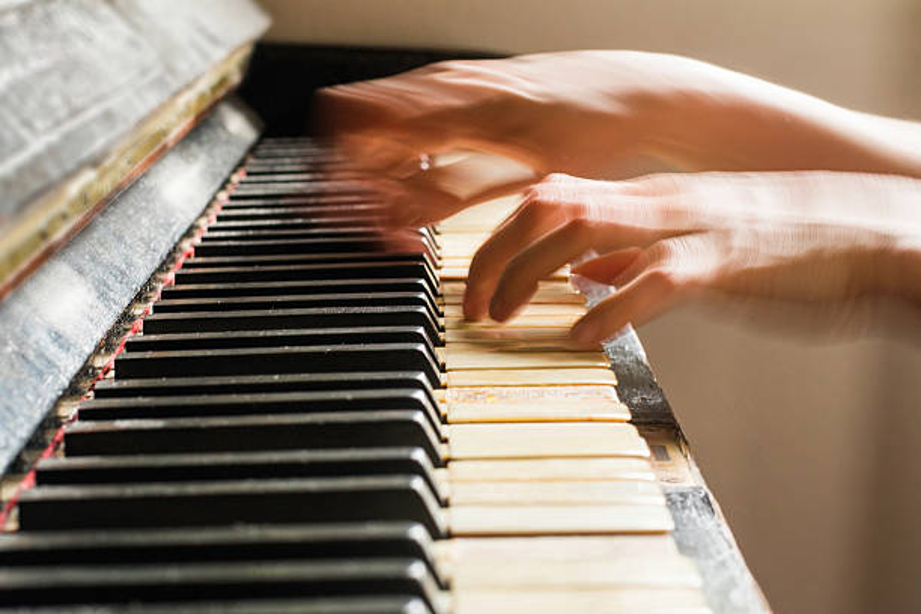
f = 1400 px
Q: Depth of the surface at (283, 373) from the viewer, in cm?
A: 36.6 cm.
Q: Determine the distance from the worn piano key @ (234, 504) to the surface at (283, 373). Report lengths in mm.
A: 59 mm.
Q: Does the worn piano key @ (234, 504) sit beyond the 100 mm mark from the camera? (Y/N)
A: Y.
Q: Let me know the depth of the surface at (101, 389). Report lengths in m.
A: 0.354 m.
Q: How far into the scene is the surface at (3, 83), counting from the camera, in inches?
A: 12.8 in.
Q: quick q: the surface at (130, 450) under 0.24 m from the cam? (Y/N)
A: N.
